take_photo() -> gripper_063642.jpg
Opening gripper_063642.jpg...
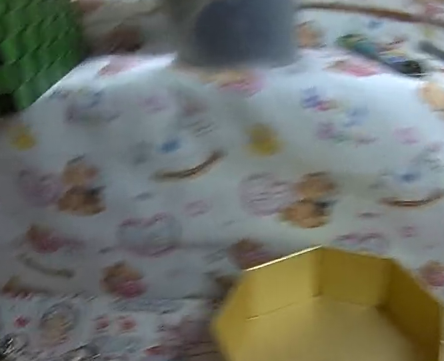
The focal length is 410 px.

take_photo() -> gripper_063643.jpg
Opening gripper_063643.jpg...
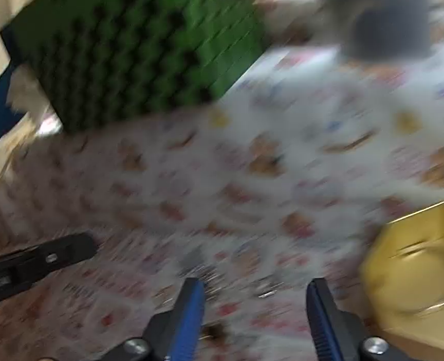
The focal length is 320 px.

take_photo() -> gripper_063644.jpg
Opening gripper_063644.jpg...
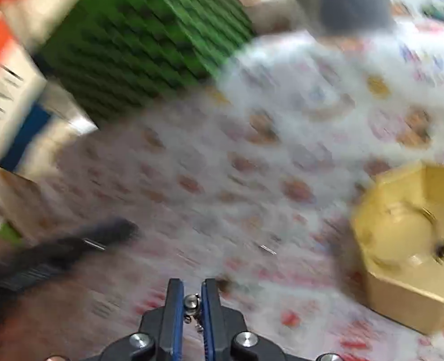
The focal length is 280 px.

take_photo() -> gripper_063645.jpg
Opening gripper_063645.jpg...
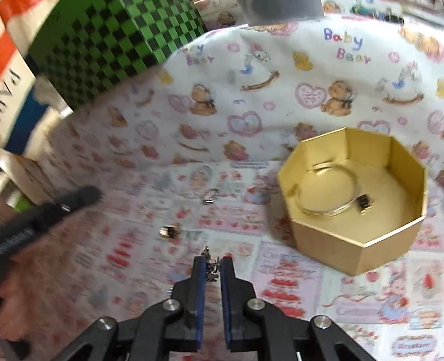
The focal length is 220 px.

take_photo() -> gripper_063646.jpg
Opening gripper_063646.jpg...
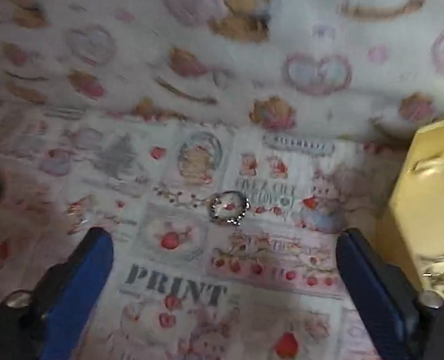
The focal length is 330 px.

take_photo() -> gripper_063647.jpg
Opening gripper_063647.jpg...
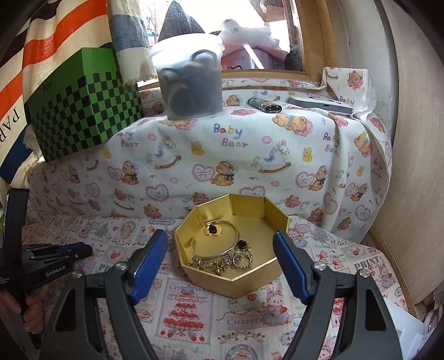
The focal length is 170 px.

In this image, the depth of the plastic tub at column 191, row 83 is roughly 16.2 cm.
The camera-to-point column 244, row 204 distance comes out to 22.4 cm.
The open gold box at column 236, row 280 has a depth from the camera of 11.7 cm.
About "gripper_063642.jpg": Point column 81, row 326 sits 23.2 cm from the camera.
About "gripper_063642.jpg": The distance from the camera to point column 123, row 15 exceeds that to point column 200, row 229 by 4.7 cm.
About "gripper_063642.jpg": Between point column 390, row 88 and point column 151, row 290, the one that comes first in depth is point column 390, row 88.
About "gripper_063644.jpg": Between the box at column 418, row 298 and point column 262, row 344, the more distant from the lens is the box at column 418, row 298.
